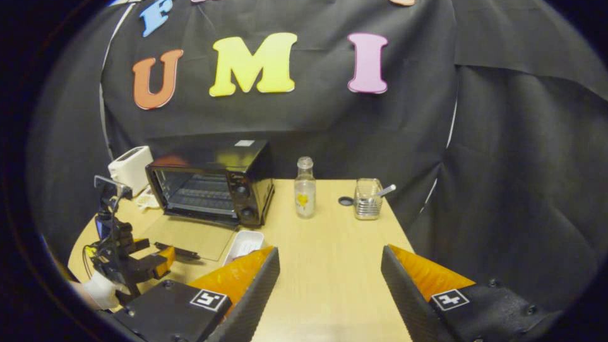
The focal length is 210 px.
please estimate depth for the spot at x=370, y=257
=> Depth: 41.0 centimeters.
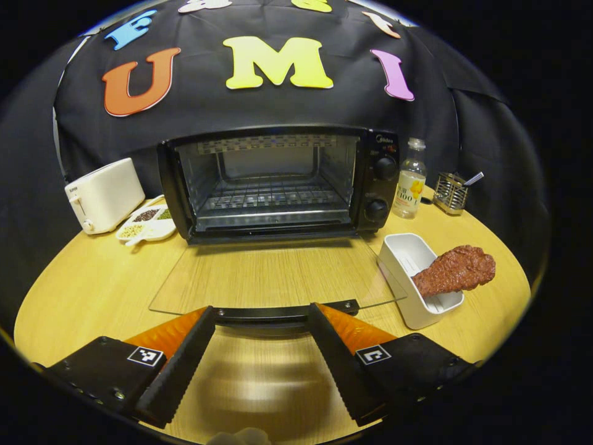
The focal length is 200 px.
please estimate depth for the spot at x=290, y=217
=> Depth: 30.1 centimeters.
